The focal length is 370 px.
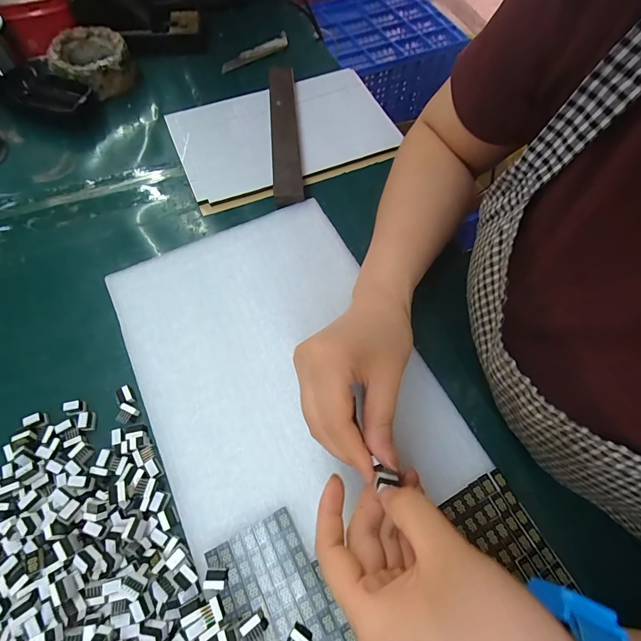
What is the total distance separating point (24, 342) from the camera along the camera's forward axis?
0.31 metres

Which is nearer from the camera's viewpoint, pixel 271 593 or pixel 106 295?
pixel 271 593

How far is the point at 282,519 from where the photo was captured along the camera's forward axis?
0.802 ft

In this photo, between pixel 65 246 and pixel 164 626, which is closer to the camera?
pixel 164 626

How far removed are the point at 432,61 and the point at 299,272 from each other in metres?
1.09

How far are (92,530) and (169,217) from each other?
27.6cm

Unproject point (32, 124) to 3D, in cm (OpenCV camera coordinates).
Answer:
(-31.7, -21.6, 40.5)

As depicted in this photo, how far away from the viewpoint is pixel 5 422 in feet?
0.91

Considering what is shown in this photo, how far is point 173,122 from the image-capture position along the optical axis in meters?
0.42

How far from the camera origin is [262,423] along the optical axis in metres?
0.28

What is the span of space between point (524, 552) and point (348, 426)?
0.15 metres

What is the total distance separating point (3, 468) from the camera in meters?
0.26

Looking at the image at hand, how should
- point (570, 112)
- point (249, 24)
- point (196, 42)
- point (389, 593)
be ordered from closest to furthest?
point (389, 593) → point (570, 112) → point (196, 42) → point (249, 24)

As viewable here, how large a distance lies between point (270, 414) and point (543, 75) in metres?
0.28

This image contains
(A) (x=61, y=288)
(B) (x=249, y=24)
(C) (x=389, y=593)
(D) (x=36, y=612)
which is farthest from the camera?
(B) (x=249, y=24)

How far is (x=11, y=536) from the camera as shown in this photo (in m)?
0.23

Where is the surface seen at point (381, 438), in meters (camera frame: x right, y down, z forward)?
(0.035, 0.067, 0.211)

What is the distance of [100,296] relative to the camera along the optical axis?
33.4cm

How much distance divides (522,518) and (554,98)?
0.27 metres

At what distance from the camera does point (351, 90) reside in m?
0.46

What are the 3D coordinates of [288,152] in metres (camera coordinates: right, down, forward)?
(-0.034, -0.179, 0.392)

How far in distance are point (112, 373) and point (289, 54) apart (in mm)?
487
